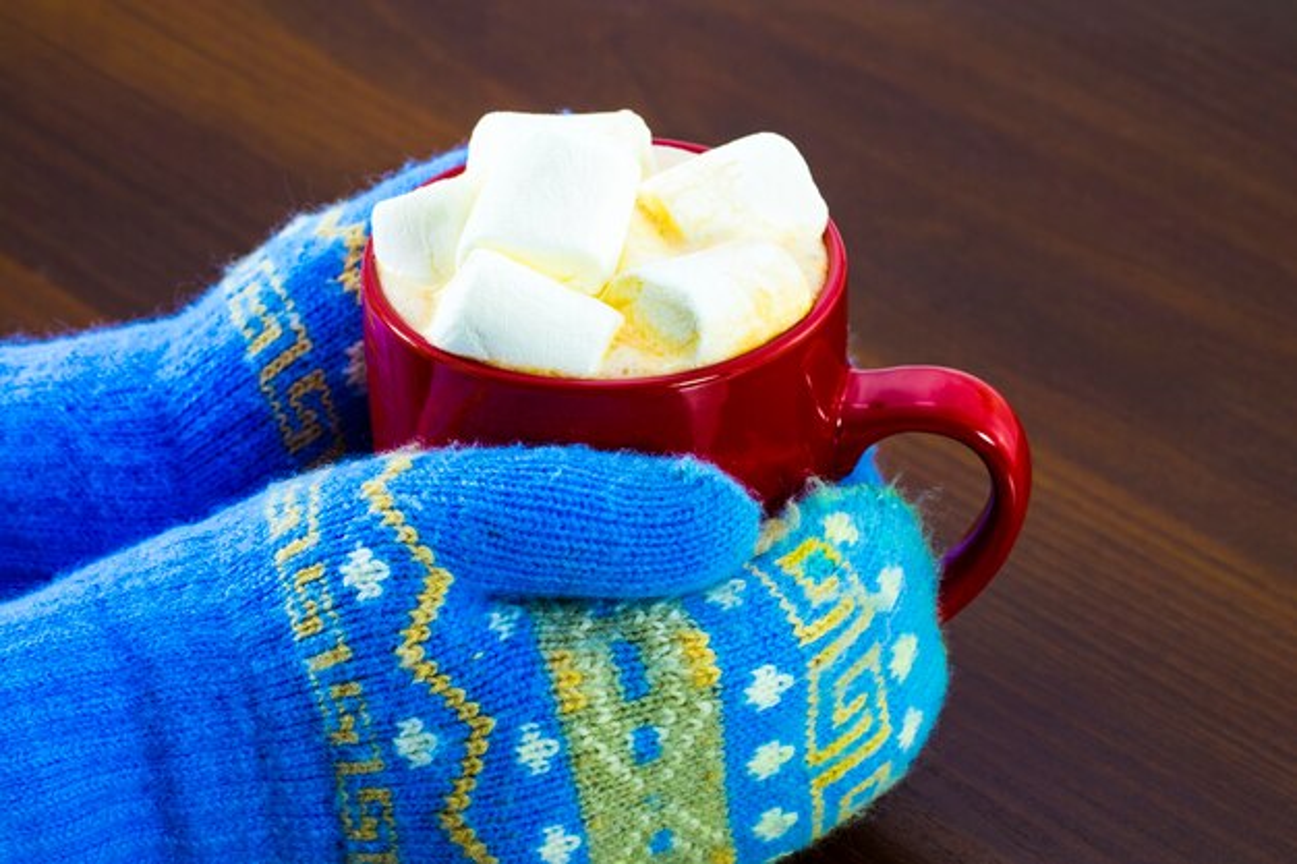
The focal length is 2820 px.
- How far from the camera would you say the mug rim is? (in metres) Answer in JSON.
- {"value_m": 0.508}
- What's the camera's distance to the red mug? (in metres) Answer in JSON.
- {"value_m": 0.516}
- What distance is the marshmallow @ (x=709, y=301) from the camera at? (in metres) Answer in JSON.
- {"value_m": 0.507}
